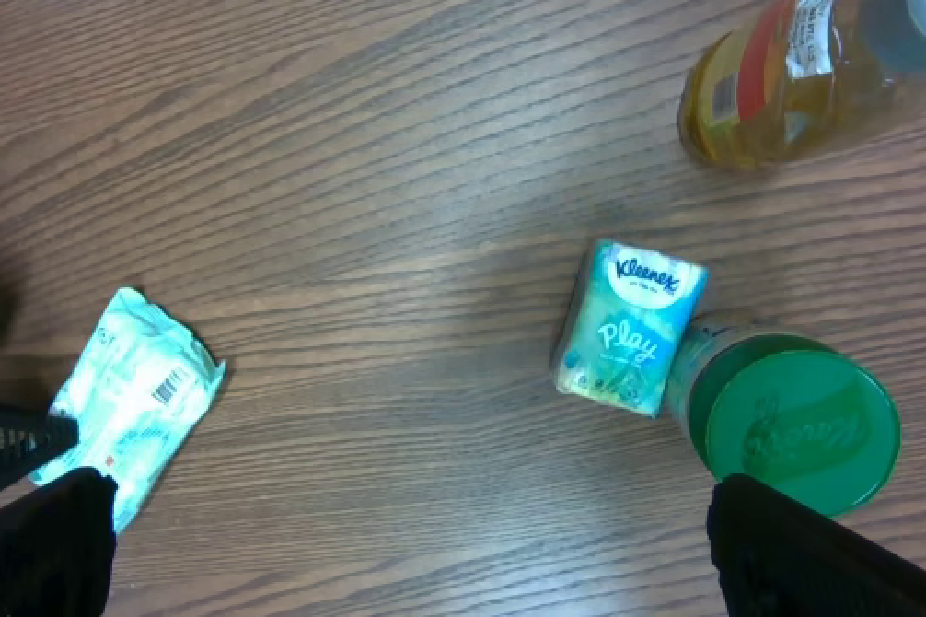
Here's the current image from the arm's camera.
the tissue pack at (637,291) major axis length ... 7cm
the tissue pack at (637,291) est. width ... 5cm
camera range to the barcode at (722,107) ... 23cm
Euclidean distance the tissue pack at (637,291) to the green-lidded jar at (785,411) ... 8cm
